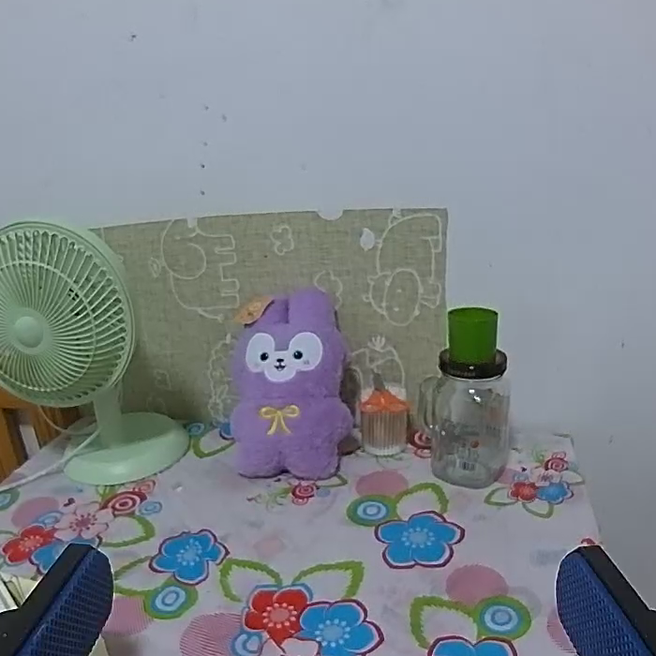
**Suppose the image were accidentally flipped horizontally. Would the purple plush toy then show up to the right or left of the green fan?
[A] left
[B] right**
A

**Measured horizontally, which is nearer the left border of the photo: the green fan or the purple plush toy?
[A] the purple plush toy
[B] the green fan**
B

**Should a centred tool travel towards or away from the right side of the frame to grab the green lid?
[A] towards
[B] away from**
A

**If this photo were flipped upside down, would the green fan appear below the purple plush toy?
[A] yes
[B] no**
A

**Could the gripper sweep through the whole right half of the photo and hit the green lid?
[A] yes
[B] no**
A

